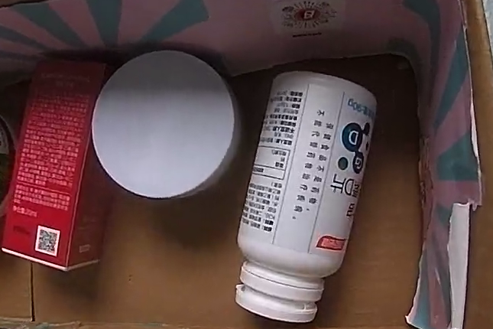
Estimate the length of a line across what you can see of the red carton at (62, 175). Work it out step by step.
Physical size ≈ 10.2 cm
Edge pixels: (47, 265), (83, 61)
Apparent size = sqrt((83 - 47)^2 + (265 - 61)^2) = 207 px
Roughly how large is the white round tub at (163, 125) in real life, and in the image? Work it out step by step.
Physical size ≈ 6.7 cm
Edge pixels: (166, 50), (166, 198)
Apparent size = 198 - 50 = 148 px
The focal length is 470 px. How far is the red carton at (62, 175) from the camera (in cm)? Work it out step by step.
Distance = focal length * physical size / apparent size = 470 * 10.2 / 207 = 23.2 cm
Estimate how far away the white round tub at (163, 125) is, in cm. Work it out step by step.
Distance = focal length * physical size / apparent size = 470 * 6.7 / 148 = 21.3 cm
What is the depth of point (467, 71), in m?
0.137
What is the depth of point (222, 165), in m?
0.207
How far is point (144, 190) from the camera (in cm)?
20.9
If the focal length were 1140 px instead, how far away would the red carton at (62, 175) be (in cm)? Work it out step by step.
Distance = focal length * physical size / apparent size = 1140 * 10.2 / 207 = 56.2 cm
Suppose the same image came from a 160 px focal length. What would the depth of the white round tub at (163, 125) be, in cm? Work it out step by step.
Distance = focal length * physical size / apparent size = 160 * 6.7 / 148 = 7.2 cm
